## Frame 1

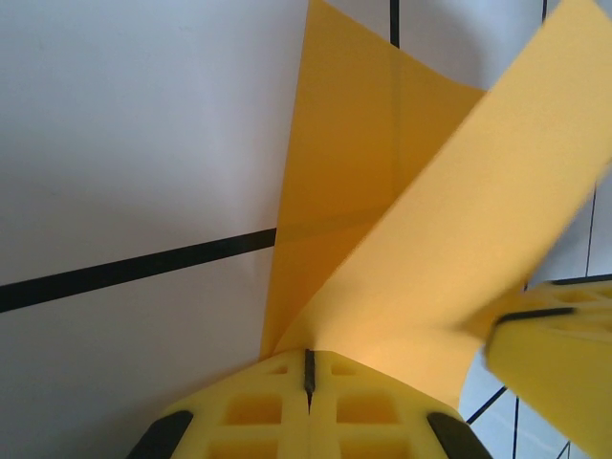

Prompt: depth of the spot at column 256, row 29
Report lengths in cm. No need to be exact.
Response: 7

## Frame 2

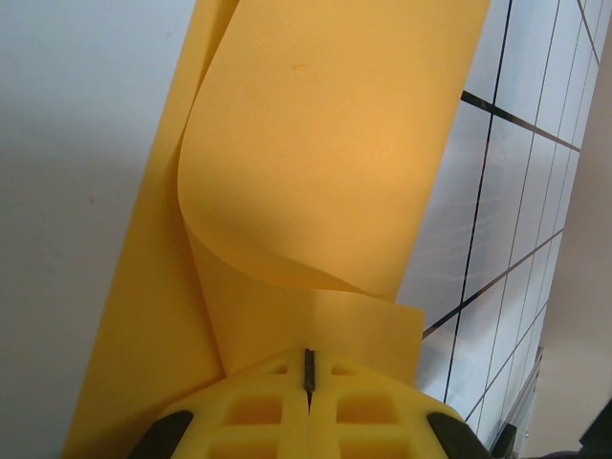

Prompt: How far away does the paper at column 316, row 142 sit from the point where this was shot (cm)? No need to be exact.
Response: 9

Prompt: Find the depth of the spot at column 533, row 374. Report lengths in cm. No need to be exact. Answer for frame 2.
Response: 54

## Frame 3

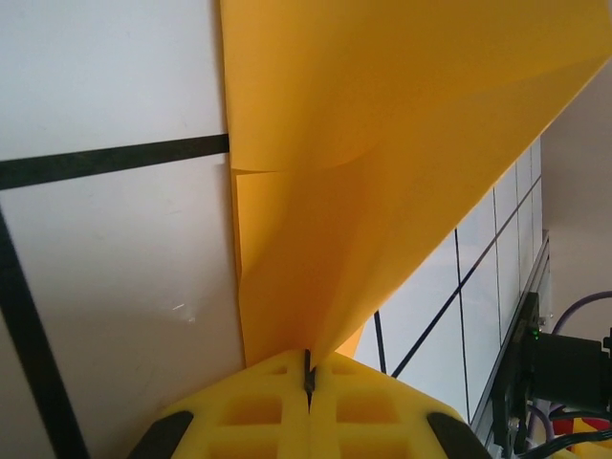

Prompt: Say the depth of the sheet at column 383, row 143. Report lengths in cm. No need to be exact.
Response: 9

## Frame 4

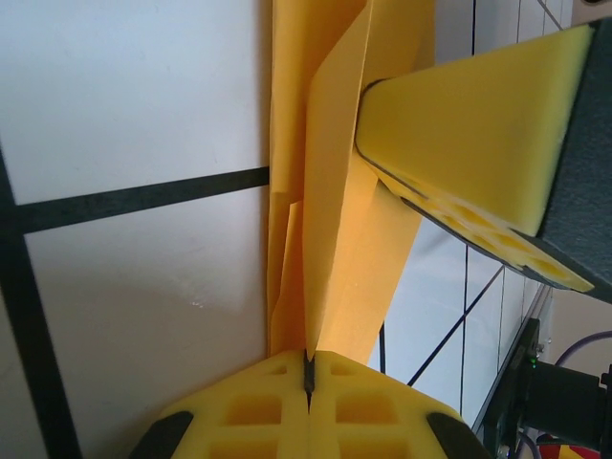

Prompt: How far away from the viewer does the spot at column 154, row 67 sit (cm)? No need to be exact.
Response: 6

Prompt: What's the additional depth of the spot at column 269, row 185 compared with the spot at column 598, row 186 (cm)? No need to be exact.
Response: 2

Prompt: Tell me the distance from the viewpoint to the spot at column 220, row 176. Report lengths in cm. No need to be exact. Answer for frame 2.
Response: 7

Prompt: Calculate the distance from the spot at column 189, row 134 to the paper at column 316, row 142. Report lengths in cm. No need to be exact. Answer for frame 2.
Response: 3

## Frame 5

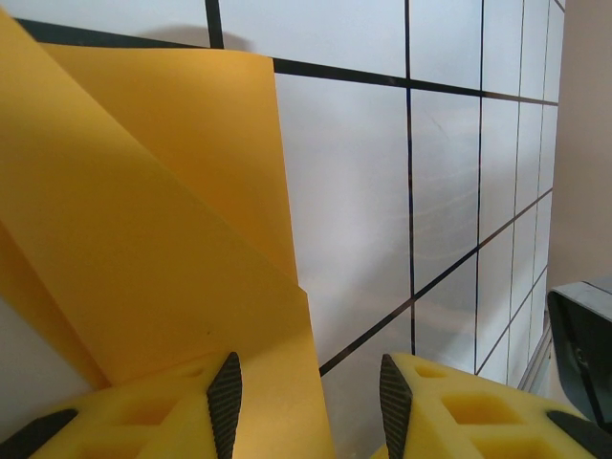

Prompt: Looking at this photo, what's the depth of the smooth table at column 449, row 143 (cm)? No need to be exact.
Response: 20

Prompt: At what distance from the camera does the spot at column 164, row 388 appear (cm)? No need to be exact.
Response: 7

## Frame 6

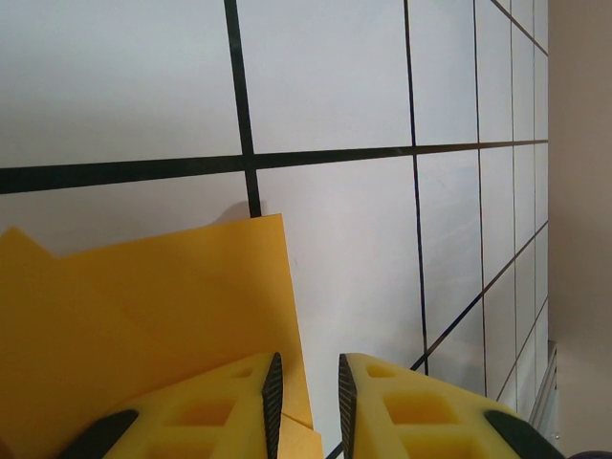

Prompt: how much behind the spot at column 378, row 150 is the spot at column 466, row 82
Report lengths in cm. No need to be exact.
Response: 8

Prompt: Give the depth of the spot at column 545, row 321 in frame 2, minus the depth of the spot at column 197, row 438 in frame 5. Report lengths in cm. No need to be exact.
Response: 52

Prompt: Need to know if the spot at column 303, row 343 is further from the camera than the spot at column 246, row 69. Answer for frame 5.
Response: yes

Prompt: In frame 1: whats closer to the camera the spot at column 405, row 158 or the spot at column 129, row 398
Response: spot at column 129, row 398

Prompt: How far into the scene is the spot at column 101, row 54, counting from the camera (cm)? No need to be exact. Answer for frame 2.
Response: 5

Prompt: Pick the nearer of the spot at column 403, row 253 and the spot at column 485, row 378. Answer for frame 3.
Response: spot at column 403, row 253

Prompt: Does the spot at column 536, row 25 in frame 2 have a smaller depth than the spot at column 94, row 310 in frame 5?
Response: no

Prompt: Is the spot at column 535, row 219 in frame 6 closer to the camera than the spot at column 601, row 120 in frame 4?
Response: no

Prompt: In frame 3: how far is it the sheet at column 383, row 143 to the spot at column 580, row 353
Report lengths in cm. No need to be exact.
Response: 36

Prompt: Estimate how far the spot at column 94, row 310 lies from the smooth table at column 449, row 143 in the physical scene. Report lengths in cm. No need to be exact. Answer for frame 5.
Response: 19

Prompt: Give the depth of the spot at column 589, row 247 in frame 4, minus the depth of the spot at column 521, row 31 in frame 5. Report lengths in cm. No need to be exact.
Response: -23

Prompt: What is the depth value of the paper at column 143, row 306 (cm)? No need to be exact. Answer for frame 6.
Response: 7

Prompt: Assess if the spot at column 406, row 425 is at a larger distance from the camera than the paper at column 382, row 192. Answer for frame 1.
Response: no

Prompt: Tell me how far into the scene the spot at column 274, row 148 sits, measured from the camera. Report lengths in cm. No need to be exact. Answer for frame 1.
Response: 8

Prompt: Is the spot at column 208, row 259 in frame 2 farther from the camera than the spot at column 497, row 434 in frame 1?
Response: no

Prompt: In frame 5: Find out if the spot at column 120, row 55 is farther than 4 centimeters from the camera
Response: yes

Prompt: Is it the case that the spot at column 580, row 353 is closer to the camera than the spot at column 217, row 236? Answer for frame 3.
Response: no

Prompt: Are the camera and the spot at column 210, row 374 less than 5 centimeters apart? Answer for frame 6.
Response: no

